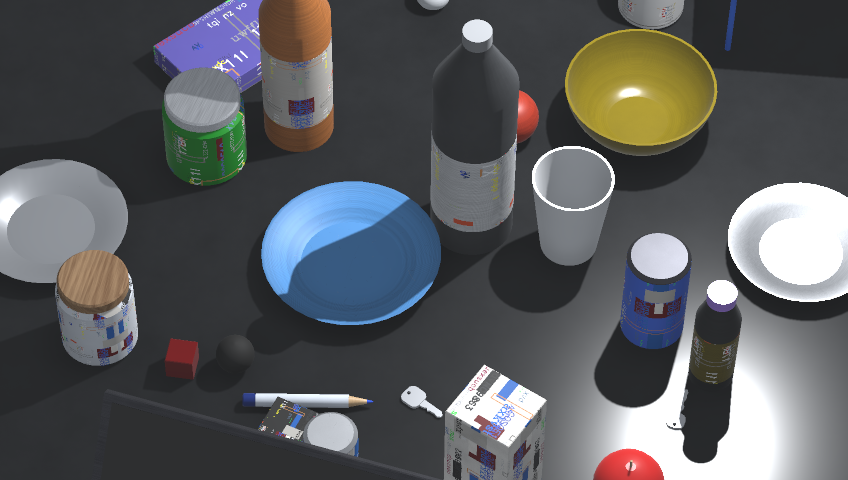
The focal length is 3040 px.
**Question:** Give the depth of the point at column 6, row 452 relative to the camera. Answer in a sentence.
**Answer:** The point at column 6, row 452 sits 308 cm from the camera.

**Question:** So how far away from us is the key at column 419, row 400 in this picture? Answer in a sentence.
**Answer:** The estimated depth of the key at column 419, row 400 from the camera is 311 cm.

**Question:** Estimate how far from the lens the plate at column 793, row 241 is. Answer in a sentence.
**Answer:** Seen from the camera, the plate at column 793, row 241 lies at a depth of 324 cm.

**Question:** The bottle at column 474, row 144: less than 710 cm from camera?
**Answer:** Yep

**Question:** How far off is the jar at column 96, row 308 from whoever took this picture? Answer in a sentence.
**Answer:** Seen from the camera, the jar at column 96, row 308 lies at a depth of 306 cm.

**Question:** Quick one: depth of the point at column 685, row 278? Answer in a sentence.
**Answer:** The camera is separated from the point at column 685, row 278 by 308 cm.

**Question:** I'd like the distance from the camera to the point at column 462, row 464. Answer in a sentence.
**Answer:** The point at column 462, row 464 sits 294 cm from the camera.

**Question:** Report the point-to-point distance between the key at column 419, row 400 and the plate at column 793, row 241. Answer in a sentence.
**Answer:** The distance from the key at column 419, row 400 to the plate at column 793, row 241 is 45 cm.

